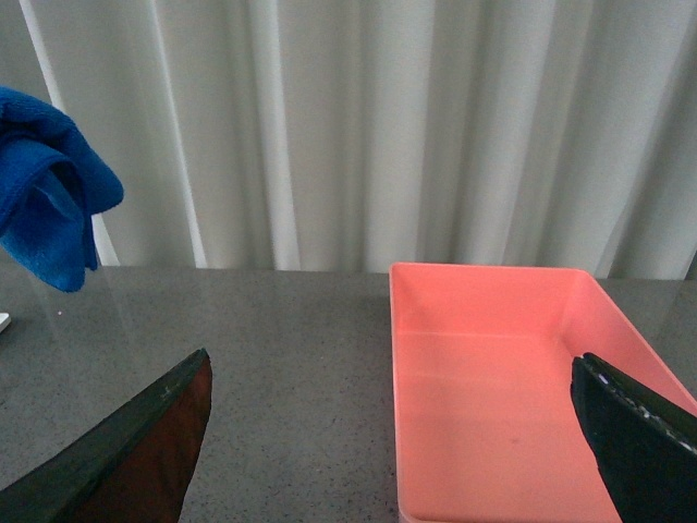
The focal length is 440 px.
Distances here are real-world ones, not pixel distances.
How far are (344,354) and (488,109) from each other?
15.42 inches

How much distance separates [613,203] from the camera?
24.76 inches

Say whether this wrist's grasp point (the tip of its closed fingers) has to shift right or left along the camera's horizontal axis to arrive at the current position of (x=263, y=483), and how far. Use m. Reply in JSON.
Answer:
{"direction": "left", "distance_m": 0.087}

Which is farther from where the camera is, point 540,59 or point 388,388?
point 540,59

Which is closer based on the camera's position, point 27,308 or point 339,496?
point 339,496

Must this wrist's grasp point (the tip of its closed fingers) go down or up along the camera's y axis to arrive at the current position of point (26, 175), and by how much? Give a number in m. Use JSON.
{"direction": "up", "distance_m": 0.075}

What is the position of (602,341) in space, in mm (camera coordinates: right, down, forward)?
(283, 83, 480)

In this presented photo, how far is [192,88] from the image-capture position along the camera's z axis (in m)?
0.606

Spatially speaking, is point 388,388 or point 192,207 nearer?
point 388,388

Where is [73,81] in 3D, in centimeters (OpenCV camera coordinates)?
(-38.8, -26.2, 60.4)

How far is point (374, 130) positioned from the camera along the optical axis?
63.3cm

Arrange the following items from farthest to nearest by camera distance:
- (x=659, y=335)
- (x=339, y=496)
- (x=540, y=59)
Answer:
(x=659, y=335)
(x=540, y=59)
(x=339, y=496)

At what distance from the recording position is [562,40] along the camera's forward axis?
0.547 m

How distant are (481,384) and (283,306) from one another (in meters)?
0.303

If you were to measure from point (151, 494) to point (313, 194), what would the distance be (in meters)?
0.625

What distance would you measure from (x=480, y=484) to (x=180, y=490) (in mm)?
375

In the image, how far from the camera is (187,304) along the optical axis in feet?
2.157

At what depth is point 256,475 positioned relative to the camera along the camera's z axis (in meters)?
0.404

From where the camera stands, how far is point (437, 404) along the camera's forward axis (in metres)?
0.478

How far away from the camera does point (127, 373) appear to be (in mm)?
524

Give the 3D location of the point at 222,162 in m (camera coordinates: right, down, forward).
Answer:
(-0.197, -0.163, 0.677)

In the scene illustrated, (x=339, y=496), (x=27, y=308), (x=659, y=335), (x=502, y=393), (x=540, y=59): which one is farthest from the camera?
(x=27, y=308)

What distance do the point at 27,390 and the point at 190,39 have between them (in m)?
0.483

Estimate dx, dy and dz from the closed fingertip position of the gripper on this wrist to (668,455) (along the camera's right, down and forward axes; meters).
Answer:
(0.046, 0.009, -0.028)

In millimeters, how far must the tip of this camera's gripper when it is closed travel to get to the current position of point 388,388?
420

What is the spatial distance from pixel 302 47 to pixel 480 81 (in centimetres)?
24.7

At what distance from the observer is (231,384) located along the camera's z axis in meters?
0.509
